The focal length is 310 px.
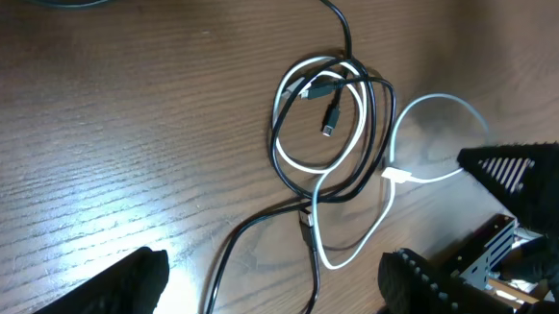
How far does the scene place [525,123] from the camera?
502 mm

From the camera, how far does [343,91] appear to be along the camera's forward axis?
267 millimetres

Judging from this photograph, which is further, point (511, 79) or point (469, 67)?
point (511, 79)

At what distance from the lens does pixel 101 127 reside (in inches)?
6.70

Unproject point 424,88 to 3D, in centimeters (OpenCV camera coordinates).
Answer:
(15.3, -7.2, 33.0)

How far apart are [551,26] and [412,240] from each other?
15.94 inches

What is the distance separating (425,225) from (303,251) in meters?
0.20

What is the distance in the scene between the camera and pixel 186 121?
0.20 metres

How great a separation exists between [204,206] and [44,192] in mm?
91

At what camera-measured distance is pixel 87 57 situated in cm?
16.0

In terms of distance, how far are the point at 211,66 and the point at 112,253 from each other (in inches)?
5.15

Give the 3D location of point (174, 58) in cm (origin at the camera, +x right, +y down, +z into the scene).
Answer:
(-6.2, -5.9, 18.4)

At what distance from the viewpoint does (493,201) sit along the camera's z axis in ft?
1.62

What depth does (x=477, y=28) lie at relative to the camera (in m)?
0.36

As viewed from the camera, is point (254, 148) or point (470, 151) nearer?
point (254, 148)

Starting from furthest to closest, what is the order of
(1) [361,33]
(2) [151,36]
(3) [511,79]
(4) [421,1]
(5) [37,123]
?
(3) [511,79] → (4) [421,1] → (1) [361,33] → (2) [151,36] → (5) [37,123]

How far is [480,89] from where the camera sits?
0.40 meters

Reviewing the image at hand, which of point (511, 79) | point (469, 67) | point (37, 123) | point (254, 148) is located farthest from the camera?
point (511, 79)

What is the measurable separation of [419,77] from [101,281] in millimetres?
329

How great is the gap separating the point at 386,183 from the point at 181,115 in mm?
225

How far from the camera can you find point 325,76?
251mm

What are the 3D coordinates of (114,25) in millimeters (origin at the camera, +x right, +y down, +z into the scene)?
(-88, -70, 163)

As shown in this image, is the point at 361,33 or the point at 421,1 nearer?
the point at 361,33
